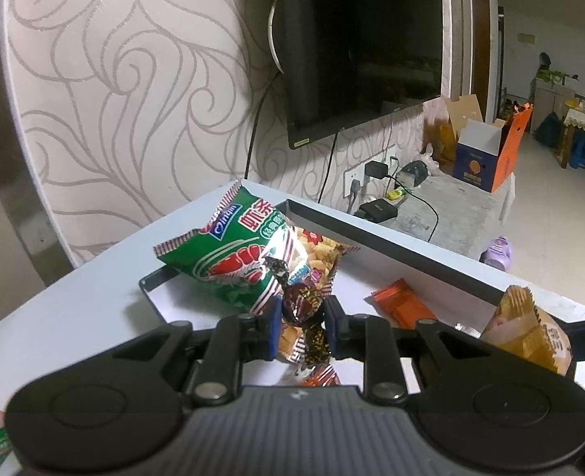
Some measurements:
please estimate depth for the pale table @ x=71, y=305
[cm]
25.3

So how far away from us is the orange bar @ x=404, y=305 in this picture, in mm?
219

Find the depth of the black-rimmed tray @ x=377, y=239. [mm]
247

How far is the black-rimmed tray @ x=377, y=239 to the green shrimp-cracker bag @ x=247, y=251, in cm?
11.0

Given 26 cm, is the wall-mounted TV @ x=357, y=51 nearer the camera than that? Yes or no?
No

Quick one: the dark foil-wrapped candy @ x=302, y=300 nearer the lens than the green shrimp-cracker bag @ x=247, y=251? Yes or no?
Yes

